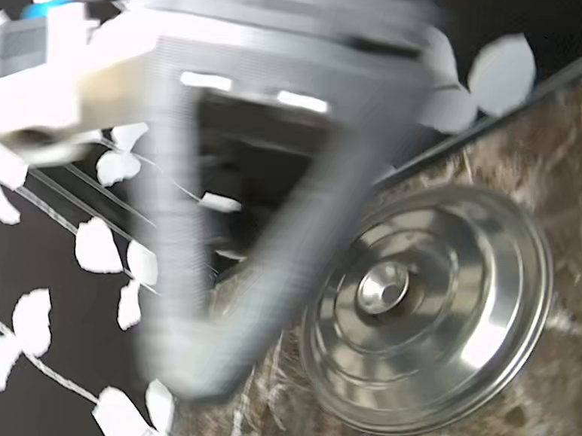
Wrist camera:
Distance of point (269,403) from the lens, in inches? It's 25.7 inches away.
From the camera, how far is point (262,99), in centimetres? Looks like 11.6 centimetres.
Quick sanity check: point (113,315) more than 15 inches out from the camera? Yes
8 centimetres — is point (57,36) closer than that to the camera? No
